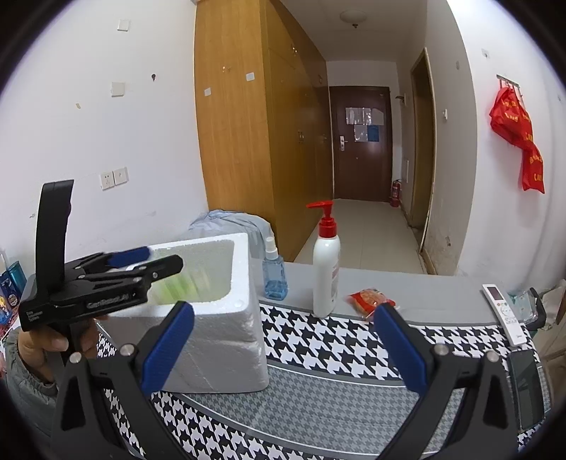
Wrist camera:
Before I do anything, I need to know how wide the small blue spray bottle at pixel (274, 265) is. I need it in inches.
1.6 inches.
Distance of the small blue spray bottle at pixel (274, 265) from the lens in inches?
15.7 inches.
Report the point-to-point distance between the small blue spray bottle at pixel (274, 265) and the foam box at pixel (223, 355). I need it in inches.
8.7 inches.
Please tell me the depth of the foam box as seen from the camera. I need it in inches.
7.7 inches.
